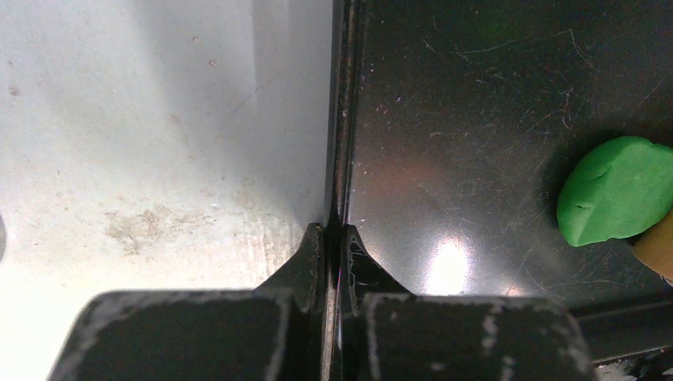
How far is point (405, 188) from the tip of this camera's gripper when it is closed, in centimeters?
3.7

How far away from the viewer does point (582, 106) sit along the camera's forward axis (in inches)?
6.08

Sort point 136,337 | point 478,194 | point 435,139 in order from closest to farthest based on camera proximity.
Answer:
point 136,337 < point 435,139 < point 478,194

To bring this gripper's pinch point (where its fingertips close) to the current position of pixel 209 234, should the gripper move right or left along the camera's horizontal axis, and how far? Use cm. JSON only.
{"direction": "left", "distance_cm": 5.1}

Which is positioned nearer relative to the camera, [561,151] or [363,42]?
[363,42]

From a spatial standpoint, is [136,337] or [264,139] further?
[264,139]

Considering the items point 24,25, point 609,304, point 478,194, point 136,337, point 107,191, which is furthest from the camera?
point 609,304

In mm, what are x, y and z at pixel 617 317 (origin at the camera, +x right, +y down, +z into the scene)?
(206, 94, 250)

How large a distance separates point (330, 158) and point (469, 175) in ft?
0.22

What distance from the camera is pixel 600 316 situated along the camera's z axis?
0.805 ft

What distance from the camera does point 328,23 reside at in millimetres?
114

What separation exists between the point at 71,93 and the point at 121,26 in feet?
0.09

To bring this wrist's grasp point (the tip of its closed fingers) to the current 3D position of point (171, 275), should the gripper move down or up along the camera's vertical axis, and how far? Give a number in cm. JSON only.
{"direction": "down", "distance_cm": 1.9}

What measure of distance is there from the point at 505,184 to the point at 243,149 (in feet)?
0.41

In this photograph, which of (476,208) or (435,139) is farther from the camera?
(476,208)

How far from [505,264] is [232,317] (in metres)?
0.20

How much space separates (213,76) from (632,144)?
0.19 m

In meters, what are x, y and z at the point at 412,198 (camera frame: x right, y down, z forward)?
(0.034, 0.003, 0.157)

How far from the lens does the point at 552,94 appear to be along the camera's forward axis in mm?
147

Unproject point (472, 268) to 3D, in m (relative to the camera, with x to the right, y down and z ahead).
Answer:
(0.075, 0.043, 0.190)

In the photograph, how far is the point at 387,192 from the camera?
0.15 metres

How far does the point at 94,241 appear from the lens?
5.15 inches

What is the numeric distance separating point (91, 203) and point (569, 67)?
0.20 metres

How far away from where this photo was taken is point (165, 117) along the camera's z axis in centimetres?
11.5

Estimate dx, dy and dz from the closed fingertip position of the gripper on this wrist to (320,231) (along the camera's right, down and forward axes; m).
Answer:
(-0.005, -0.002, -0.016)

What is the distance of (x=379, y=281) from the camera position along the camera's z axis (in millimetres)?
86

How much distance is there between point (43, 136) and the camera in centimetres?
10.9
